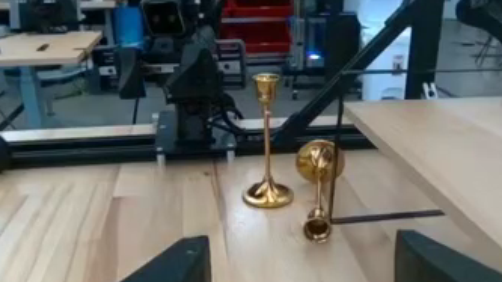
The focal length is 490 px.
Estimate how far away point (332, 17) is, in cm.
399.1
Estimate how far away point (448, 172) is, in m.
0.360
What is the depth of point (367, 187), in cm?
68.0
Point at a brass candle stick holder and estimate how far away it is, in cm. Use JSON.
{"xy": [320, 160], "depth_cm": 59.1}
